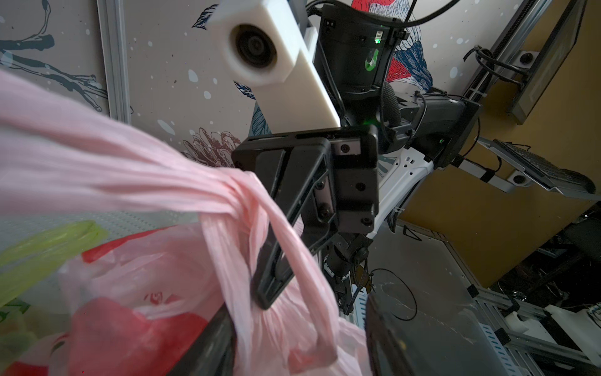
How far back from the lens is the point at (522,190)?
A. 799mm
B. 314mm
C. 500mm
A
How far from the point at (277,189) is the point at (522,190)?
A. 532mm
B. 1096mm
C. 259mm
B
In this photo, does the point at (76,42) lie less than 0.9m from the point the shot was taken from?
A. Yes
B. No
A
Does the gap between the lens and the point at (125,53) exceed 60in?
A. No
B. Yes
A
